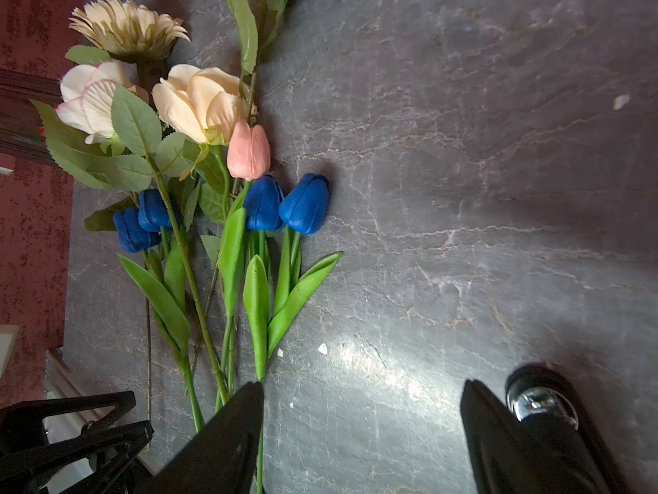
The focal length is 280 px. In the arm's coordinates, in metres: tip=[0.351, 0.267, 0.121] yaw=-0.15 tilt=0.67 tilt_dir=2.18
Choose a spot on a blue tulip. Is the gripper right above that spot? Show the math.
Blue tulip: at (304, 206)
Where the gripper would land: (434, 322)
Gap right in the image: about -0.087 m
Gap up in the image: about 0.075 m
Image right, in the arm's axes = (cos(yaw), sin(yaw)) = (cos(-0.15), sin(-0.15)) = (0.989, -0.149)
Image up, in the arm's axes = (-sin(yaw), cos(yaw)) = (0.149, 0.989)
Move = gap right * image right + gap up * image up = -0.087 * (0.989, -0.149) + 0.075 * (0.149, 0.989) = (-0.075, 0.087) m
Target = tip + move = (0.351, 0.267) + (-0.075, 0.087) = (0.276, 0.354) m
Distance to move = sqrt((-0.075)^2 + 0.087^2) = 0.115 m
Lined up (within 0.02 m)? 0.115 >= 0.02, so no
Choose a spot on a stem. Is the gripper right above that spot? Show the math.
Stem: at (159, 177)
Where the gripper would land: (434, 322)
Gap right in the image: about -0.263 m
Gap up in the image: about 0.110 m
Image right, in the arm's axes = (cos(yaw), sin(yaw)) = (cos(-0.15), sin(-0.15)) = (0.989, -0.149)
Image up, in the arm's axes = (-sin(yaw), cos(yaw)) = (0.149, 0.989)
Move = gap right * image right + gap up * image up = -0.263 * (0.989, -0.149) + 0.110 * (0.149, 0.989) = (-0.244, 0.148) m
Target = tip + move = (0.351, 0.267) + (-0.244, 0.148) = (0.107, 0.415) m
Distance to move = sqrt((-0.244)^2 + 0.148^2) = 0.285 m
Lined up (within 0.02 m)? 0.285 >= 0.02, so no
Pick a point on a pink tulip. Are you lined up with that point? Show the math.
Pink tulip: at (246, 158)
Where the gripper would land: (434, 322)
Gap right in the image: about -0.144 m
Gap up in the image: about 0.114 m
Image right, in the arm's axes = (cos(yaw), sin(yaw)) = (cos(-0.15), sin(-0.15)) = (0.989, -0.149)
Image up, in the arm's axes = (-sin(yaw), cos(yaw)) = (0.149, 0.989)
Move = gap right * image right + gap up * image up = -0.144 * (0.989, -0.149) + 0.114 * (0.149, 0.989) = (-0.125, 0.134) m
Target = tip + move = (0.351, 0.267) + (-0.125, 0.134) = (0.226, 0.401) m
Distance to move = sqrt((-0.125)^2 + 0.134^2) = 0.183 m
Lined up (within 0.02 m)? 0.183 >= 0.02, so no
